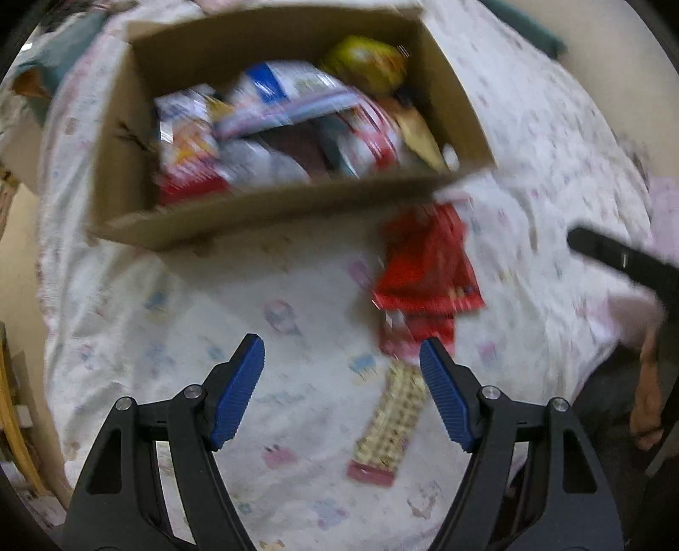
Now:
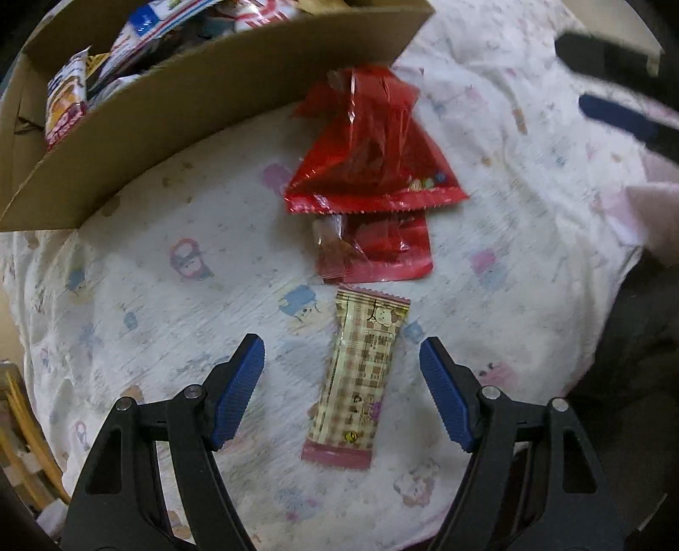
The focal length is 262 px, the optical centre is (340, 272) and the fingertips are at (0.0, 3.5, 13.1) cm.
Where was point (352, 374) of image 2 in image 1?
[395, 417]
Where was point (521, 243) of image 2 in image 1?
[515, 339]
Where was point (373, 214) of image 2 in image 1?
[423, 312]
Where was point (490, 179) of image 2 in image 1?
[502, 291]
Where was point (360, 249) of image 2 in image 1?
[411, 334]
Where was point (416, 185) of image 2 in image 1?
[452, 294]
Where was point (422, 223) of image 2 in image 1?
[451, 321]
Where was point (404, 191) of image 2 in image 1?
[444, 298]
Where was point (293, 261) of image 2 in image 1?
[362, 334]
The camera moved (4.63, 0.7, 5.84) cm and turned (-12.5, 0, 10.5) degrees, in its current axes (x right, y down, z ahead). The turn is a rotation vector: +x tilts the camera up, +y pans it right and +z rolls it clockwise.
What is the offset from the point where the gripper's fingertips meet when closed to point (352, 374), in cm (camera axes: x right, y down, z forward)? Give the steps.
Same point in image 1: (395, 417)
Lens distortion: too large to triangulate
Depth by eye ~ 12.1 cm
Right of the camera ~ 0.6 cm
Down from the camera ~ 5.0 cm
Offset = (right, down, depth) - fingertips = (0.6, 5.0, 12.1) - (0.0, 3.5, 13.1) = (0.6, 1.5, -1.0) cm
Between the fingers? maybe
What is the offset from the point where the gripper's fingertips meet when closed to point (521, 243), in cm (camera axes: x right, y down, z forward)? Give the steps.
Same point in image 1: (515, 339)
Lens distortion: too large to triangulate
Depth by eye ~ 14.0 cm
Right of the camera ~ 11.7 cm
Down from the camera ~ -1.8 cm
Offset = (right, down, depth) - fingertips = (11.7, -1.8, 14.0) - (0.0, 3.5, 13.1) = (11.7, -5.3, 0.9) cm
Between the fingers? no
